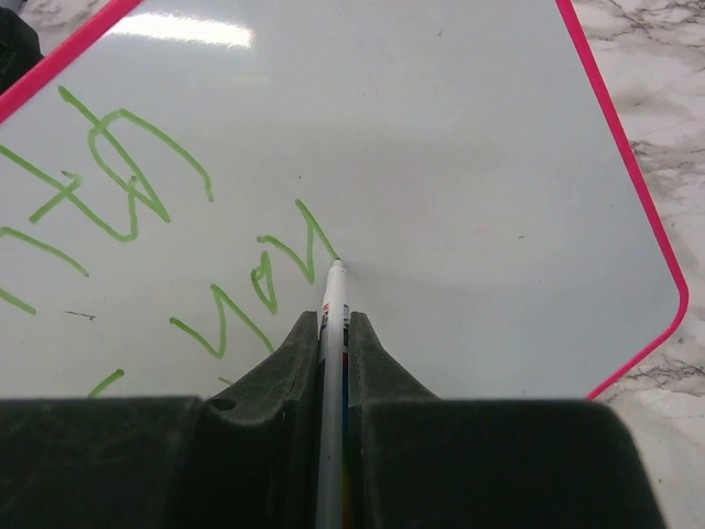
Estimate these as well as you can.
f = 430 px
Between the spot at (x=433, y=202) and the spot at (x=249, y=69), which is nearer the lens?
spot at (x=249, y=69)
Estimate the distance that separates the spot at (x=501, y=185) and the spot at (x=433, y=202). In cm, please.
3.4
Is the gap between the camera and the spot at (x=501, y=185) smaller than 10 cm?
No.
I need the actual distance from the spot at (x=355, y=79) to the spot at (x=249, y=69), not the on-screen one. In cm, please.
4.0
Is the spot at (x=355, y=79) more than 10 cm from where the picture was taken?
Yes.
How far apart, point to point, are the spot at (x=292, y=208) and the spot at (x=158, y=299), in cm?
6.7
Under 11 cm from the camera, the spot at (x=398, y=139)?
No.
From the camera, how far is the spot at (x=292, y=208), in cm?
17.8
